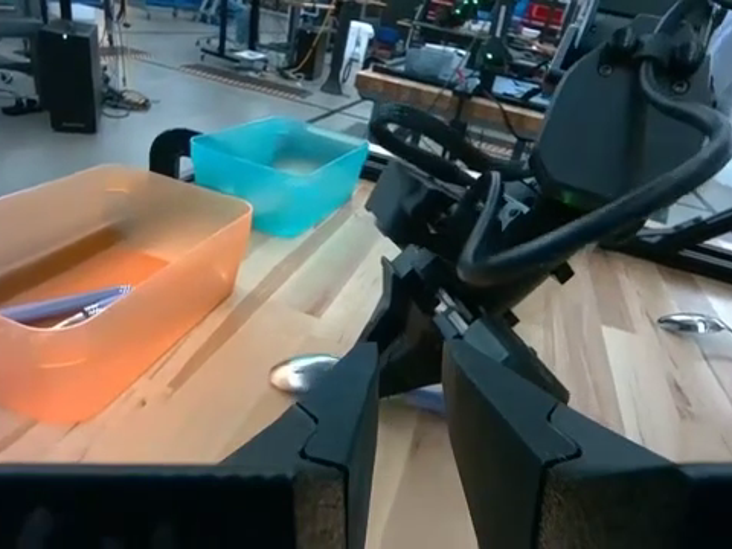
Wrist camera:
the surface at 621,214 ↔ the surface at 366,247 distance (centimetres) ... 34.8
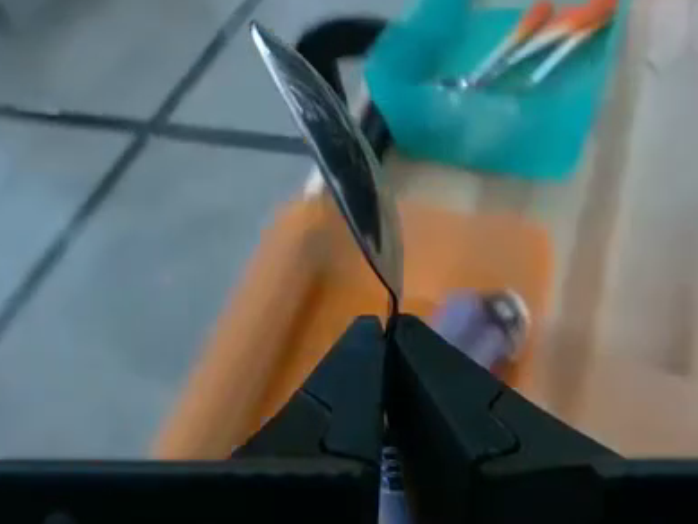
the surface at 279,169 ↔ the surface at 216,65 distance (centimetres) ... 69.5
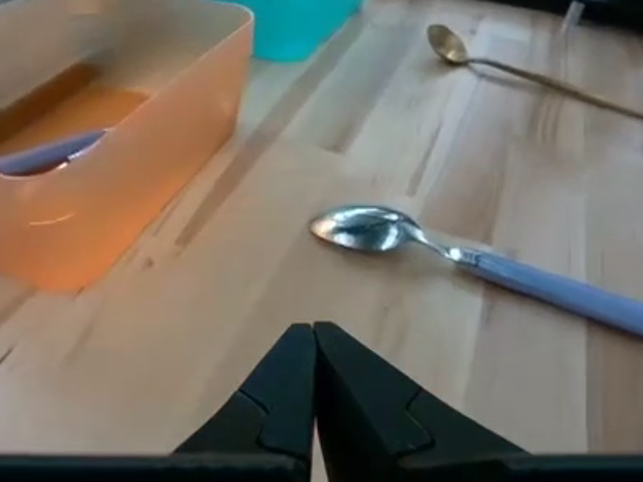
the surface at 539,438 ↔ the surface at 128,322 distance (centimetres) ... 16.2
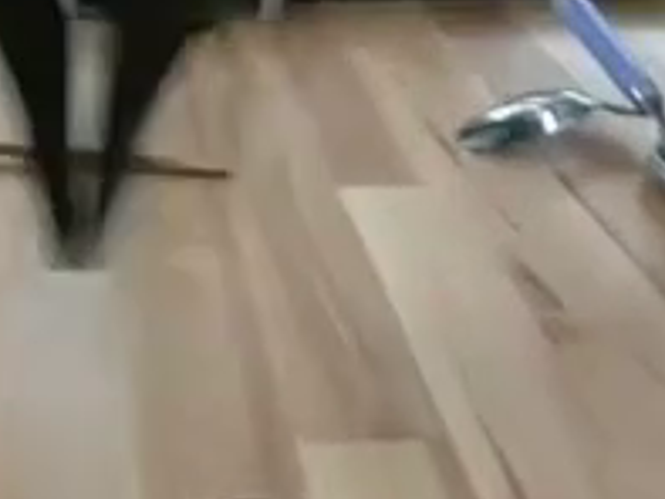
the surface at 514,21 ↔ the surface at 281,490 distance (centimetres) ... 37.2
